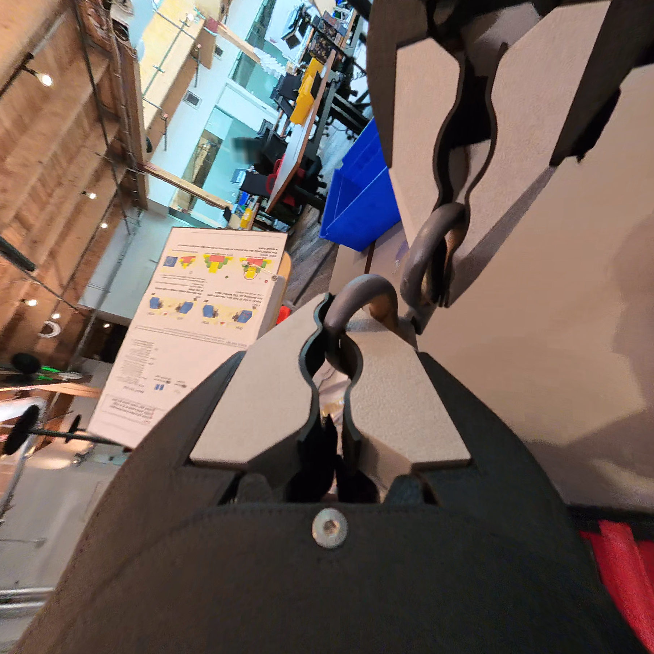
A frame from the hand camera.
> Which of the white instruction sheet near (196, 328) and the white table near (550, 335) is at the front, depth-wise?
white table
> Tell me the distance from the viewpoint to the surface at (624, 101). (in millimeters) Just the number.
273
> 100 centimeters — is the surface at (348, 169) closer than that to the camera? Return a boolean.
True
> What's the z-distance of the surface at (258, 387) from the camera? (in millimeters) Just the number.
82
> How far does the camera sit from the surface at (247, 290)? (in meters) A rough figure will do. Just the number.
0.55
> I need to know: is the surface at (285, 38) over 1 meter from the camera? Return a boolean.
True
